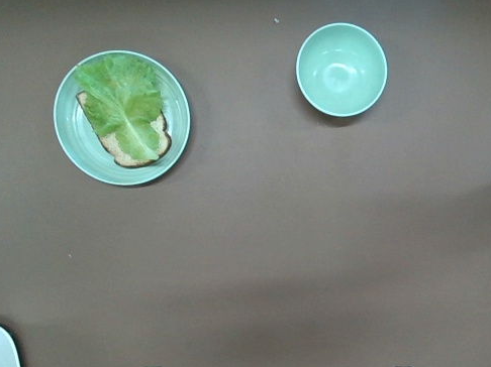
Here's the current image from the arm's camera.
Q: Before I do anything, I need to know how wide the mint bowl seen at column 342, row 70 is.
A: 14 cm.
